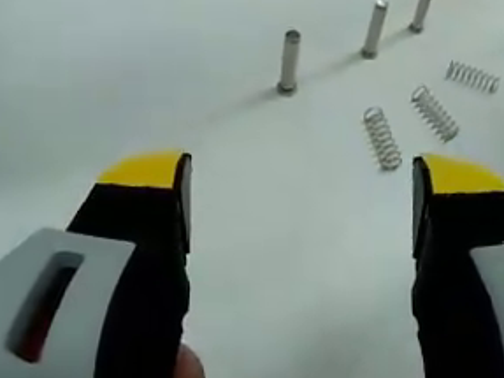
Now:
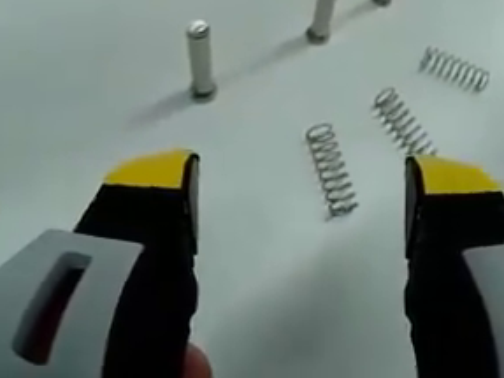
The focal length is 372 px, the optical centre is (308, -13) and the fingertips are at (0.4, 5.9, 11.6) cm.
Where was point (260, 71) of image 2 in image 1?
[326, 77]
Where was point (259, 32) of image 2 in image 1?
[323, 48]
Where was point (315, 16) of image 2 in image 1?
[367, 37]
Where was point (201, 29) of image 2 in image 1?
[294, 33]
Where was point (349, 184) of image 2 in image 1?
[396, 151]
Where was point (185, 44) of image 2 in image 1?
[281, 46]
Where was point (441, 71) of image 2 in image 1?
[462, 78]
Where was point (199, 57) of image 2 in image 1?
[288, 59]
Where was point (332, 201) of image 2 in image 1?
[384, 162]
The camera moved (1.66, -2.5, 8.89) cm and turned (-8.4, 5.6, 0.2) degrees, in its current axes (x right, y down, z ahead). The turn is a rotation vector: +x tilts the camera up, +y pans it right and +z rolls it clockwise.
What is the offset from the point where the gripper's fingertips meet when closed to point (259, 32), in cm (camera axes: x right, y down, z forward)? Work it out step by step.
In image 1: (323, 48)
Lens distortion: small
Without the rotation = (323, 48) rotated by (8.4, -5.6, -0.2) degrees = (287, -7)
Parallax in y = -7 - 32 = -39 px
Pixels from centre = -7 - (-13) = 6 px
Depth = (focal length × move down - pixels from centre × move ahead) / parallax = (372 × (-2.5) - 6 × 8.89) / (-39) = (-930 - 53.34) / (-39) = -983.34 / (-39) = 25.2 cm
Right of the camera = (x - centre x) × depth / focal length = (259 - 308) × 25.2 / 372 = -3.3 cm
Down from the camera = (y - centre y) × depth / focal length = (32 - (-13)) × 25.2 / 372 = 3.0 cm
From the fingertips = (right, down, depth) - fingertips = (-3.3, 3.0, 25.2) - (0.4, 5.9, 11.6) = (-3.7, -2.9, 13.6) cm
Between the fingers? no
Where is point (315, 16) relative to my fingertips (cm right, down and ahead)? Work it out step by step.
In image 1: (367, 37)
Lens distortion: small
Without the rotation = (367, 37) rotated by (8.4, -5.6, -0.2) degrees = (330, -18)
Parallax in y = -18 - 16 = -34 px
Pixels from centre = -18 - (-13) = -5 px
Depth = (focal length × move down - pixels from centre × move ahead) / parallax = (372 × (-2.5) - (-5) × 8.89) / (-34) = (-930 - (-44.45)) / (-34) = -885.55 / (-34) = 26.0 cm
Right of the camera = (x - centre x) × depth / focal length = (315 - 308) × 26.0 / 372 = 0.5 cm
Down from the camera = (y - centre y) × depth / focal length = (16 - (-13)) × 26.0 / 372 = 2.0 cm
From the fingertips = (right, down, depth) - fingertips = (0.5, 2.0, 26.0) - (0.4, 5.9, 11.6) = (0.1, -3.9, 14.4) cm
Between the fingers? no
